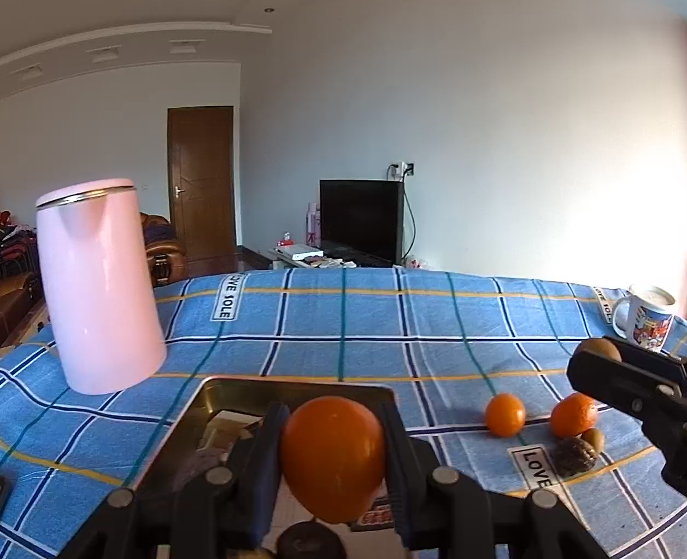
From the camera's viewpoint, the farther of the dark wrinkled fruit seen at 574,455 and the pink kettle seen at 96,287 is the pink kettle.
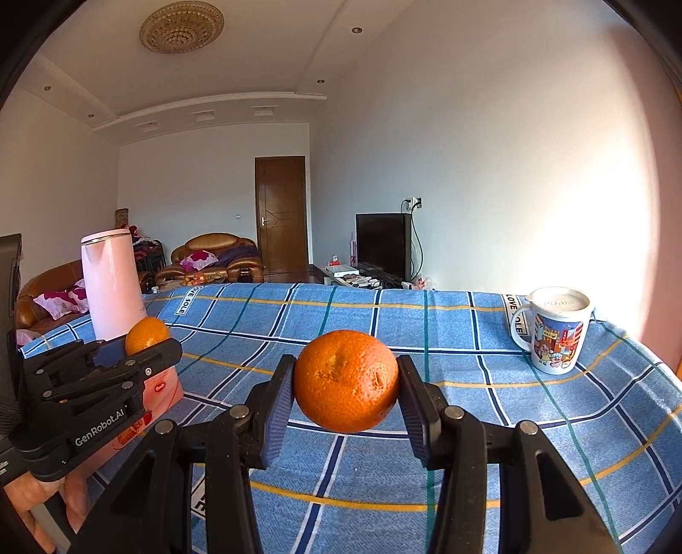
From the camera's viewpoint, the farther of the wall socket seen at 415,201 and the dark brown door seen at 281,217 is the dark brown door.
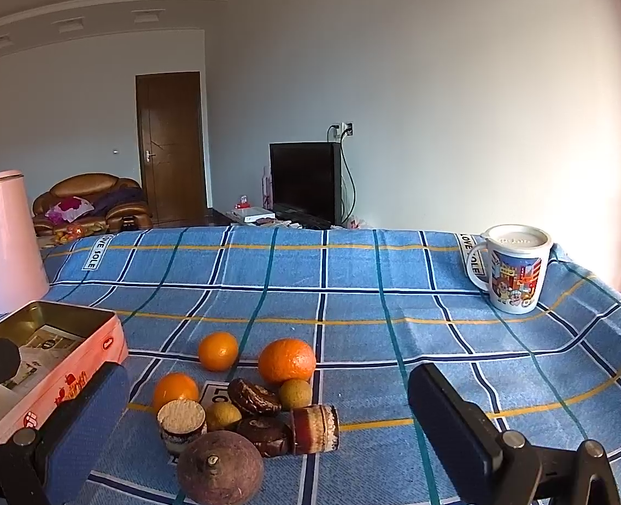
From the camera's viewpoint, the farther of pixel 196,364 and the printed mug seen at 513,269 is the printed mug seen at 513,269.
